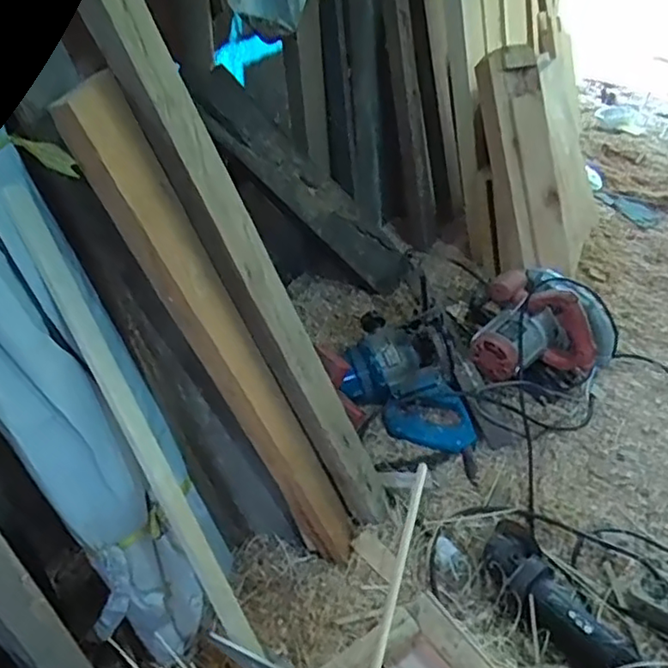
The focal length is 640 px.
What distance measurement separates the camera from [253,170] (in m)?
1.24

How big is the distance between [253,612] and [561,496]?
0.51 meters

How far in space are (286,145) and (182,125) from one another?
0.59 m

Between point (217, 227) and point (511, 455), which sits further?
point (511, 455)

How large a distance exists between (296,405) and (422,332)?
33.4 centimetres

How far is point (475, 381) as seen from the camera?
1108 mm

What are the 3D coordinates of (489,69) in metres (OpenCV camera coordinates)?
(0.301, -0.512, 1.237)

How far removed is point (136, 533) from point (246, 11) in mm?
909

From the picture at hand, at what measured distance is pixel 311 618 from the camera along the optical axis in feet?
2.73

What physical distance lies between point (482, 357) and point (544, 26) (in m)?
1.42

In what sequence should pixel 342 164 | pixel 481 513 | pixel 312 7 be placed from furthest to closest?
pixel 342 164, pixel 312 7, pixel 481 513

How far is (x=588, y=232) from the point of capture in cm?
168.3

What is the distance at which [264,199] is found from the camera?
4.276 feet

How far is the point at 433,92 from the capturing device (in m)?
1.57

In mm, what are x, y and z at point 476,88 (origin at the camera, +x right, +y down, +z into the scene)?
(282, -487, 1270)

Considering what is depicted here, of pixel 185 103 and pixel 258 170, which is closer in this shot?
pixel 185 103

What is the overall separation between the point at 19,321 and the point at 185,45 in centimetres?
76.5

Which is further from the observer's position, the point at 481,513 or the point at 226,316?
the point at 481,513

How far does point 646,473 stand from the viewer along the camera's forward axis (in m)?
1.07

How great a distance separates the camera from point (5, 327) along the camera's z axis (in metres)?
0.60

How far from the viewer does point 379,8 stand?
1.30m

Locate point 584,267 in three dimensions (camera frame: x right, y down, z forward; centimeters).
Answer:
(61.5, -16.4, 157.3)

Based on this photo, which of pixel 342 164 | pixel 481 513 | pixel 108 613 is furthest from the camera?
pixel 342 164
